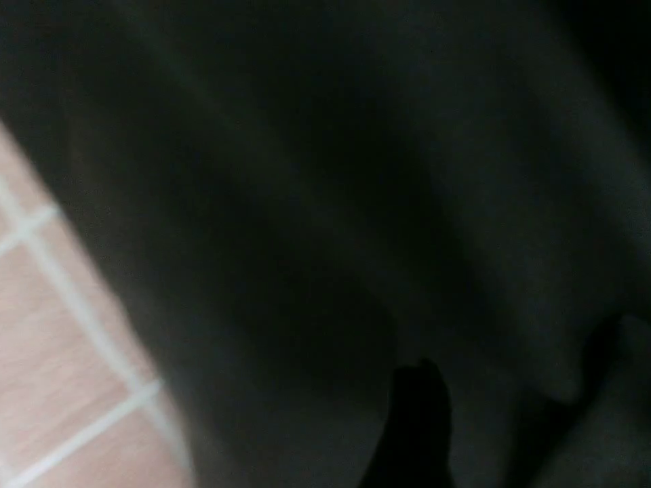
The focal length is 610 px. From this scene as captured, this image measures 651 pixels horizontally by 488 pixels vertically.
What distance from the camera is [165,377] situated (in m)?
0.147

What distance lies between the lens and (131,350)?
14.7 cm

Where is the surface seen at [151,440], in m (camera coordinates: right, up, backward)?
(-0.042, -0.047, -0.148)

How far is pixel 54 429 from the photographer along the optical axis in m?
0.152

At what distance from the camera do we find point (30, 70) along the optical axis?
0.464 feet

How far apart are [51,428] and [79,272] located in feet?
0.130

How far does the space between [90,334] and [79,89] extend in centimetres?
5.6

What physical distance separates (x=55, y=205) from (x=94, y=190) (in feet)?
0.034

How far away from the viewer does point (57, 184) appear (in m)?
0.144

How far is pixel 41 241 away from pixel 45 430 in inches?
1.83

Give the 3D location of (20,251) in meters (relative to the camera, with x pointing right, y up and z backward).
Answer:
(-0.072, -0.002, -0.147)

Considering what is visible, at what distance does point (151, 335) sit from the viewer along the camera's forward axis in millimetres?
146

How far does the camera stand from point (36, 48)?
0.460 ft

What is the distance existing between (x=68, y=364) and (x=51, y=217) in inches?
1.39

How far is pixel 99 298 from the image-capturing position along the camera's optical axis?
0.480 ft

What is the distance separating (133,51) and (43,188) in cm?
3.8

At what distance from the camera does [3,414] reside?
153 millimetres

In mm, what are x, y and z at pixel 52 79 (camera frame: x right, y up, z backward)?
(-61, 37, -141)
